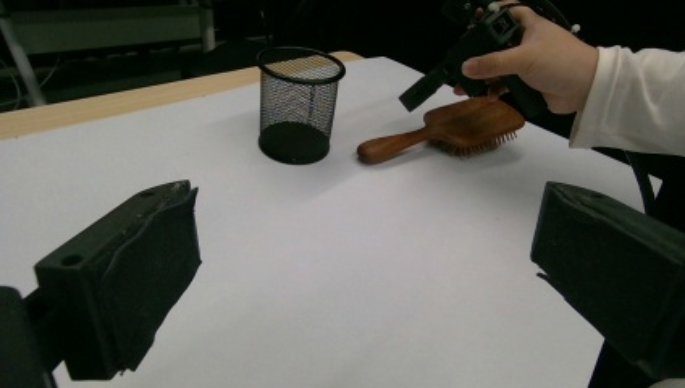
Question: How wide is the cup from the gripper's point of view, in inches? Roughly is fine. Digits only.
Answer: 3

